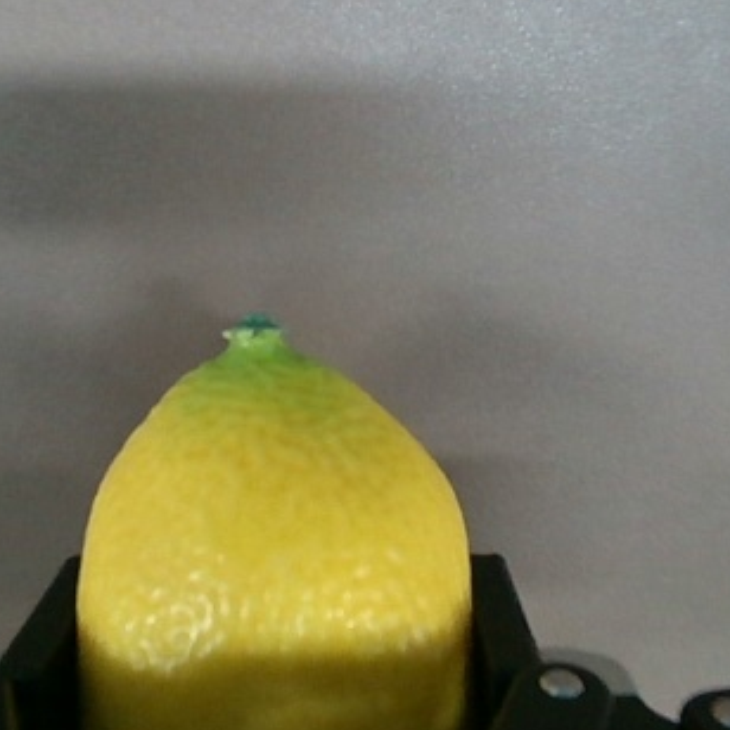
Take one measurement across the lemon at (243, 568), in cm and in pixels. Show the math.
Physical size ≈ 5.5 cm
Opposite edges: (81, 568), (468, 568)
Size in the image = 468 - 81 = 387 px
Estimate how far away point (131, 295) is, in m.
0.18
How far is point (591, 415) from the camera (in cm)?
18.4
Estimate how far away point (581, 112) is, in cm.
17.2
